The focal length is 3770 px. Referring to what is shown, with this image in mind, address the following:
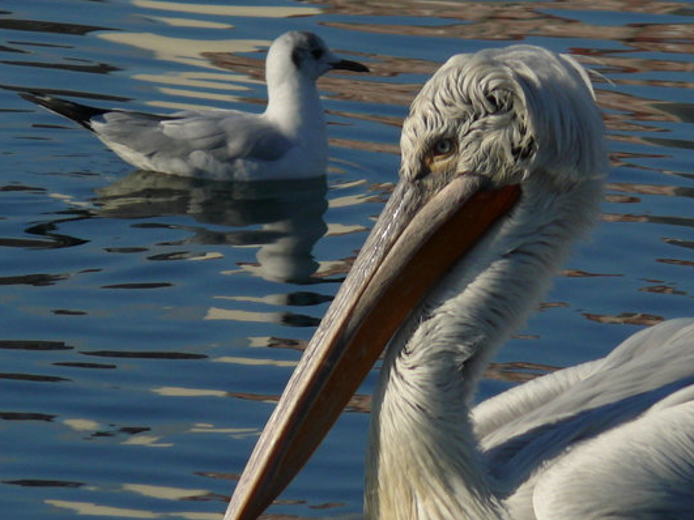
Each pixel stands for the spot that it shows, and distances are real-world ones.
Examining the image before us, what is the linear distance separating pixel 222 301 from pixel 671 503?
4550mm

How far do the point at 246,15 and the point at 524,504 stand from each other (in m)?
12.4

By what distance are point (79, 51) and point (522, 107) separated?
10164mm

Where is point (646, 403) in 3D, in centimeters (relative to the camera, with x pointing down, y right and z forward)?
(29, 60, 760)

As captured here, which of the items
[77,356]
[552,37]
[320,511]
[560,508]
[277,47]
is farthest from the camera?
[552,37]

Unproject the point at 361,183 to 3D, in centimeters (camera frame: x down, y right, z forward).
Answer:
(-30, 6, 1500)

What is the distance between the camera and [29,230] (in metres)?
12.9

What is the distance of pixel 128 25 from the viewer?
18.7m

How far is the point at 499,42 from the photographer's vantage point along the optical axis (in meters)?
18.0

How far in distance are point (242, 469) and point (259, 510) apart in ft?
4.34

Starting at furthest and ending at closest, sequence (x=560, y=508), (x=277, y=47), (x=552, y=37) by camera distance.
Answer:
1. (x=552, y=37)
2. (x=277, y=47)
3. (x=560, y=508)

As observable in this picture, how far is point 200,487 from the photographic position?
28.4ft

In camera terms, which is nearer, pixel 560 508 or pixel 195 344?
pixel 560 508

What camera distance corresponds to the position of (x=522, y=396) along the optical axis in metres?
8.38

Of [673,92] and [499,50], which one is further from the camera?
[673,92]

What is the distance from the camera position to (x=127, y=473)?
878 centimetres

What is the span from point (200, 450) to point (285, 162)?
5.65 meters

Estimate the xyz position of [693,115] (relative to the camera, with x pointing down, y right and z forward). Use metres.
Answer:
(-0.61, 1.46, 15.86)

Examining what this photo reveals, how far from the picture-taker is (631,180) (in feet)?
46.0

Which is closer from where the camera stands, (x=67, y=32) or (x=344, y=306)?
(x=344, y=306)

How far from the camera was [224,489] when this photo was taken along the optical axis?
8.67 m

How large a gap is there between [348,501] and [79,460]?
683 mm

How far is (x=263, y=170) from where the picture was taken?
14.6 metres
